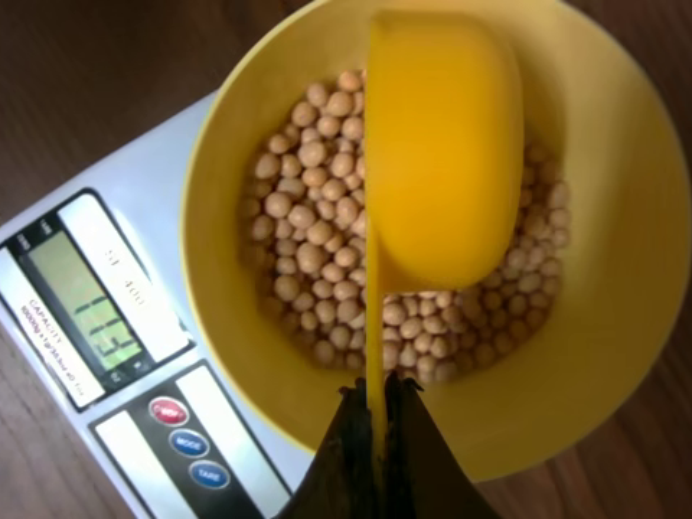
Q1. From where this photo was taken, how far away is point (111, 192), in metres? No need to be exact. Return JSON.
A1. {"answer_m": 0.17}

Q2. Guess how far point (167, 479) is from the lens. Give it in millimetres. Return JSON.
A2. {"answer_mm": 182}

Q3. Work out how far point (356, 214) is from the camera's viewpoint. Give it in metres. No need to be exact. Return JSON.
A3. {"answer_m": 0.13}

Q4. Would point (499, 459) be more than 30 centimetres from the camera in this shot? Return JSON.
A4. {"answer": false}

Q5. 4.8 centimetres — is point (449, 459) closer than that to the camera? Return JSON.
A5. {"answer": false}

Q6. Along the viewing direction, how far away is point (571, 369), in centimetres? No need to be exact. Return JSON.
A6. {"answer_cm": 13}

